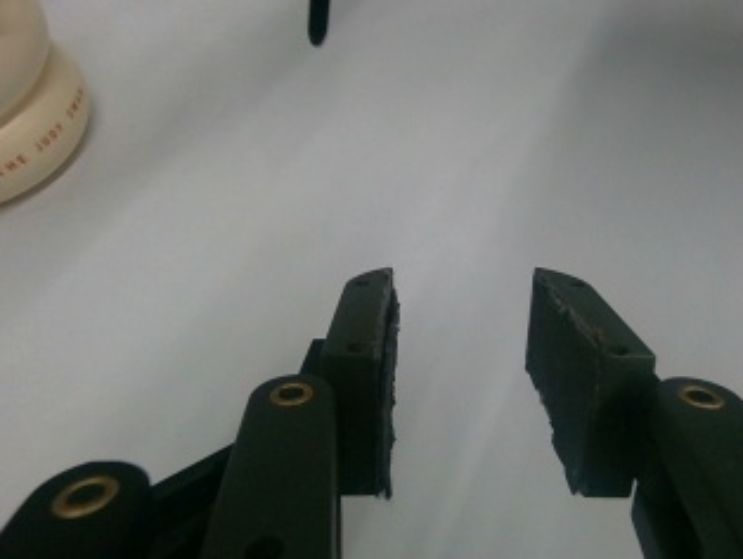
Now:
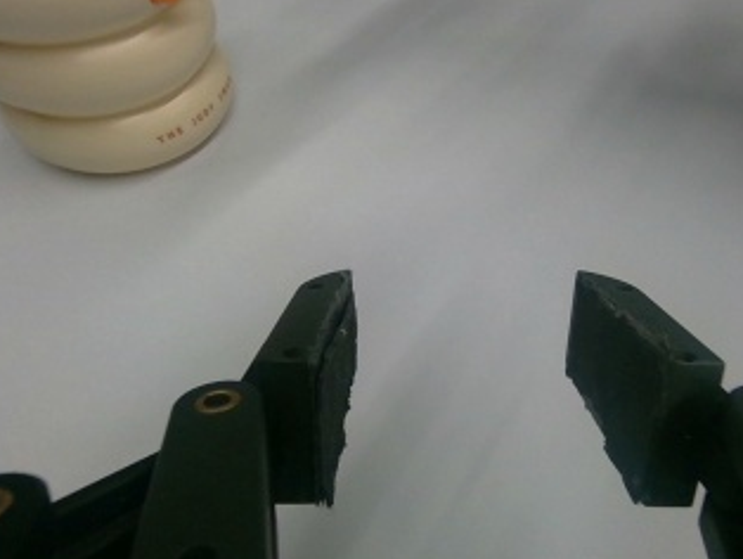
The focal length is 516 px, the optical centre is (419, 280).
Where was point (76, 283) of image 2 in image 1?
out of view
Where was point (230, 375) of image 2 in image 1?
[108, 432]
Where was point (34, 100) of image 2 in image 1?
out of view
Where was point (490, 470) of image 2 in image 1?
[403, 498]
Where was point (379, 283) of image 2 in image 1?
[272, 303]
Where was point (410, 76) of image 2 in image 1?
[298, 63]
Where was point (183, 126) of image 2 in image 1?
[25, 154]
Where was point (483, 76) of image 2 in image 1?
[379, 55]
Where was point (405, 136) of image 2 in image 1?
[295, 132]
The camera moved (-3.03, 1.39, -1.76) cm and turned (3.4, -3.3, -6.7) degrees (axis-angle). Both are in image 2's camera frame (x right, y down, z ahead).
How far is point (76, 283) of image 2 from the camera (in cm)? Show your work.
Match in image 1: out of view, so can't triangulate
Depth by eye ≈ 21.0 cm
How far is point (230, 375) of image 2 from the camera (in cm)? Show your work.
Match in image 1: (108, 432)
Lens distortion: small
Without the rotation = (108, 432) rotated by (-3.4, 3.3, 6.7) degrees = (125, 425)
Shift in x = 125 - 230 = -105 px
Pixels from centre = 125 - 419 = -294 px
Depth = (focal length × move right - pixels from centre × move ahead) / shift = (516 × (-3.03) - (-294) × (-1.76)) / (-105) = (-1563.48 - 517.44) / (-105) = -2080.92 / (-105) = 19.8 cm
